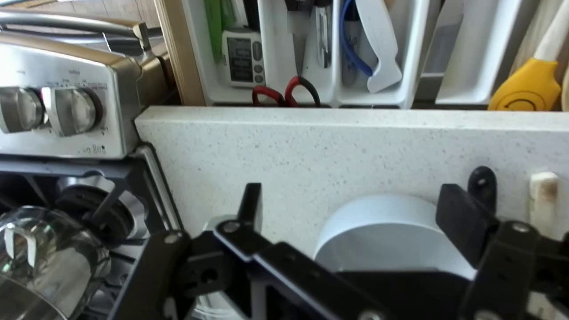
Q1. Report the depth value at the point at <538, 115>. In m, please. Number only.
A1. 0.329

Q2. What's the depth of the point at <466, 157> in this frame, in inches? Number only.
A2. 13.3

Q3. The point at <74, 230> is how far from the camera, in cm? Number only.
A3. 42.3

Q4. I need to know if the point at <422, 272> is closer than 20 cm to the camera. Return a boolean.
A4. true

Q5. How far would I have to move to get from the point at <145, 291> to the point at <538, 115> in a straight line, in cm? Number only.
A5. 38.8

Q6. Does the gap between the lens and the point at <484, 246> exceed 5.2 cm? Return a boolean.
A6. true

